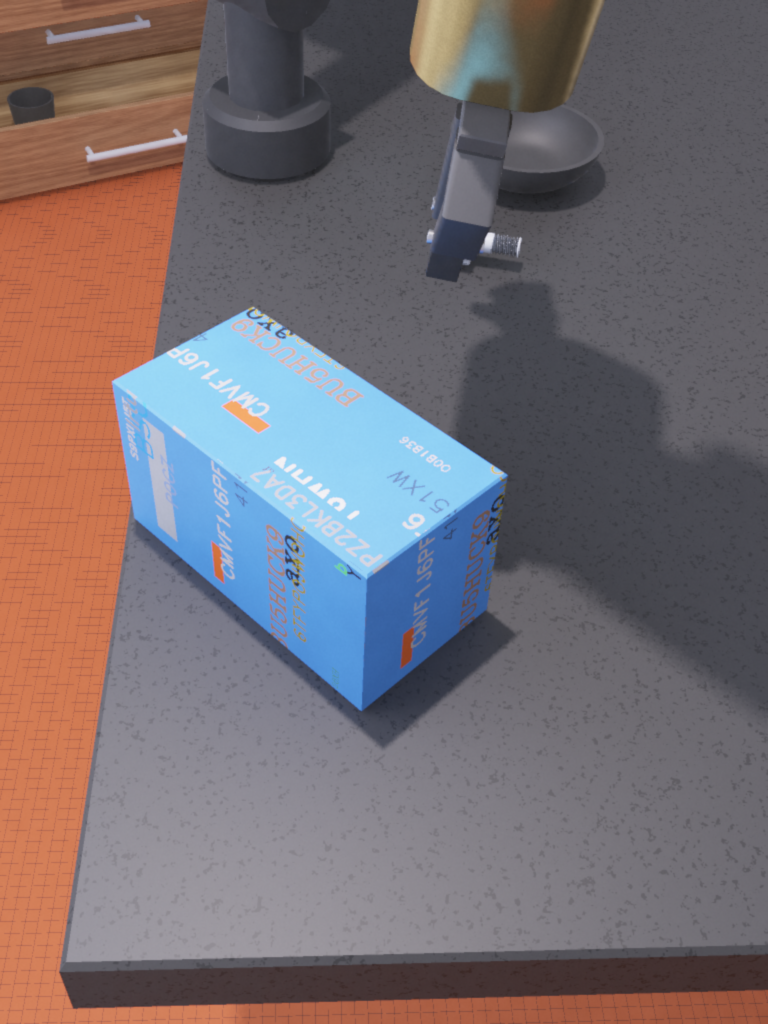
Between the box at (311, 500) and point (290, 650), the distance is 6.9 cm.
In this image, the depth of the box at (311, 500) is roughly 36.8 cm.
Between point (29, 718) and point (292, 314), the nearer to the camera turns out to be point (292, 314).
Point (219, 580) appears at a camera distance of 42.6 cm.
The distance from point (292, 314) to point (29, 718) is 78.3 cm.
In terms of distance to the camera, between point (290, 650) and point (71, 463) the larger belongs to point (71, 463).
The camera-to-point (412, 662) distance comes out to 40.5 cm.
